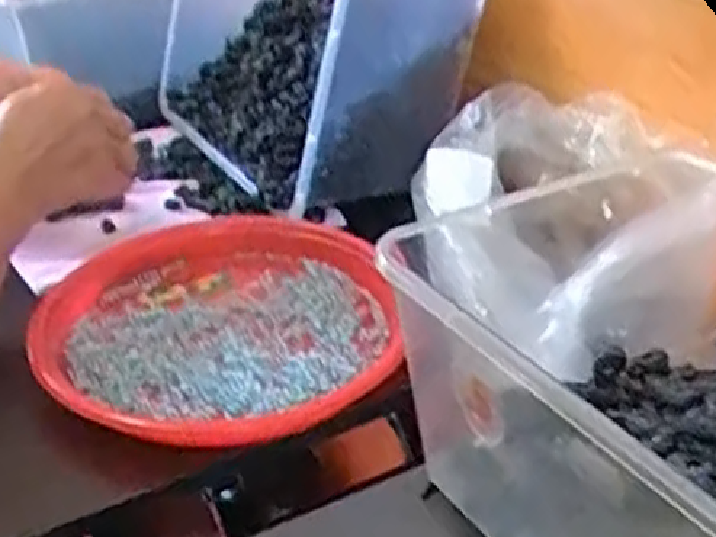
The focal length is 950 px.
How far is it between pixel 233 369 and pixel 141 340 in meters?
0.074

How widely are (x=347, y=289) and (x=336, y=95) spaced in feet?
0.496

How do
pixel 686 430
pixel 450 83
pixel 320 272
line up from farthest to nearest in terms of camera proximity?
pixel 450 83 → pixel 320 272 → pixel 686 430

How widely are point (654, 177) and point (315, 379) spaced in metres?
0.274

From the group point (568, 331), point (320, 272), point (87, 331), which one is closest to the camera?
point (568, 331)

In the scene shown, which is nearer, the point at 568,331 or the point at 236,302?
the point at 568,331

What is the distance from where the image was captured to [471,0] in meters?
0.767

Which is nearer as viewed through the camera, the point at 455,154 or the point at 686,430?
the point at 686,430

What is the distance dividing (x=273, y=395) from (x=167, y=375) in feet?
0.236

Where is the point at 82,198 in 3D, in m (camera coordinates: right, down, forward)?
(-0.215, -0.055, 0.744)

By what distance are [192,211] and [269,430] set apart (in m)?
0.325

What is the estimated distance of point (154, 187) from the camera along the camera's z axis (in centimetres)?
82.8

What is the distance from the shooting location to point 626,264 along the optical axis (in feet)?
1.798

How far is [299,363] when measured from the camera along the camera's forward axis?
23.28 inches

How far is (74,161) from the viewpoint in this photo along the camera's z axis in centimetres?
72.5

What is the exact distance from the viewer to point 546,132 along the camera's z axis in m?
0.706

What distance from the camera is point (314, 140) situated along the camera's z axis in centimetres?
72.1

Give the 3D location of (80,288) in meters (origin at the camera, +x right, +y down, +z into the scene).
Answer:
(-0.195, 0.014, 0.671)

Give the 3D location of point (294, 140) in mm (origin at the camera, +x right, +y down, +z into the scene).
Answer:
(-51, -103, 765)

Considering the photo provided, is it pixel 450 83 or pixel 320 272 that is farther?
pixel 450 83

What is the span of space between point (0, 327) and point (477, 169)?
0.364 meters

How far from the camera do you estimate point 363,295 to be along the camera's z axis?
0.667 m

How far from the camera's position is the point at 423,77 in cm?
77.2
